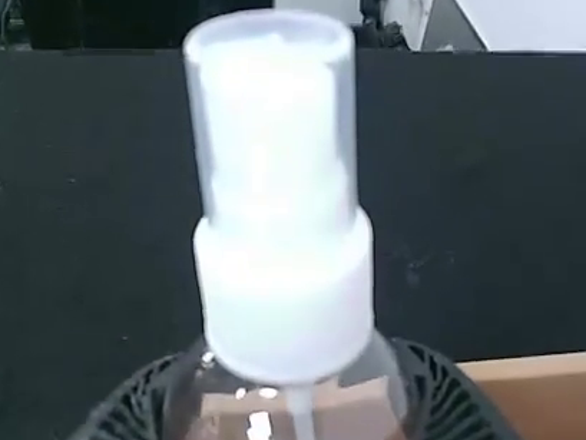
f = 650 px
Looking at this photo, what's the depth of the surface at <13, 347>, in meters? It's roughly 0.210 meters from the lens.
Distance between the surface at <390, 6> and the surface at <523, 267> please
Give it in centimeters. The distance is about 132.6 centimeters.
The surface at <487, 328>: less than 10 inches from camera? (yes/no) yes
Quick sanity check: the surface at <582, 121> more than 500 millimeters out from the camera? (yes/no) no
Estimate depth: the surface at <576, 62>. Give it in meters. Roughly 0.329 meters.
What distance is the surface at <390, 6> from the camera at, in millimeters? Around 1462 millimeters.
